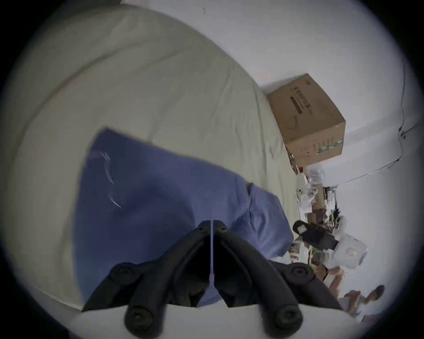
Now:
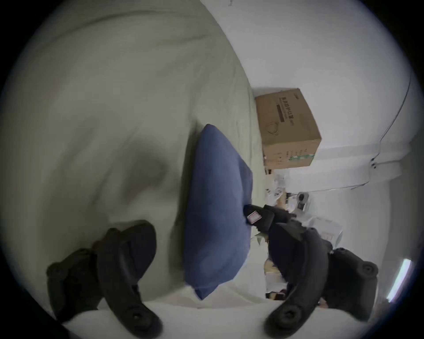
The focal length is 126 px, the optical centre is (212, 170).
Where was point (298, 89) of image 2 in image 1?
[307, 74]
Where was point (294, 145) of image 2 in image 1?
[319, 135]
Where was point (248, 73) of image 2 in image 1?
[251, 72]
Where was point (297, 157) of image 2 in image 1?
[325, 148]
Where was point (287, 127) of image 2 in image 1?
[307, 117]
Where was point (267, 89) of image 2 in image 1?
[276, 84]
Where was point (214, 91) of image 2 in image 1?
[192, 105]
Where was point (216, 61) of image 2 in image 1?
[197, 72]
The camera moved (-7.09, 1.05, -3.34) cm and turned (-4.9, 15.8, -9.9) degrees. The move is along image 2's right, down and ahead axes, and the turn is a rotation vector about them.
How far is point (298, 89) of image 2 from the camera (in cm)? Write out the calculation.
Same point in image 1: (307, 74)
Lens distortion: too large to triangulate
Estimated depth ≈ 87.6 cm
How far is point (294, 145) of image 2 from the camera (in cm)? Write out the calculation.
Same point in image 1: (319, 135)
Lens distortion: too large to triangulate
Estimated depth ≈ 81.6 cm
